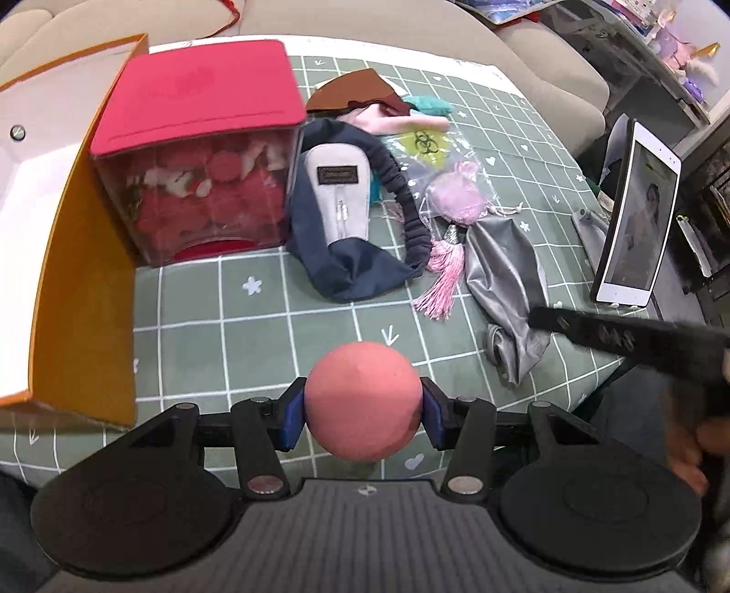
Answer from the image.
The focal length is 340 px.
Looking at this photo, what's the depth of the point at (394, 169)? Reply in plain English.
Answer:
Along the camera's viewing axis, the point at (394, 169) is 25.5 centimetres out.
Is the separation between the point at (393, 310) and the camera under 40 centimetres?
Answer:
yes
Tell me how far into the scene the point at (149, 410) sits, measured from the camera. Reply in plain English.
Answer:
In this image, the depth of the point at (149, 410) is roughly 17.7 centimetres.
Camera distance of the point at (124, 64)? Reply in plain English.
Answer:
In camera coordinates, the point at (124, 64) has a depth of 14.4 centimetres.
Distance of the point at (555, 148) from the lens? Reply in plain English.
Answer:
Relative to the camera, the point at (555, 148) sits at a depth of 44.5 centimetres.
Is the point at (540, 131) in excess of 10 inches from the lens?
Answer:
yes
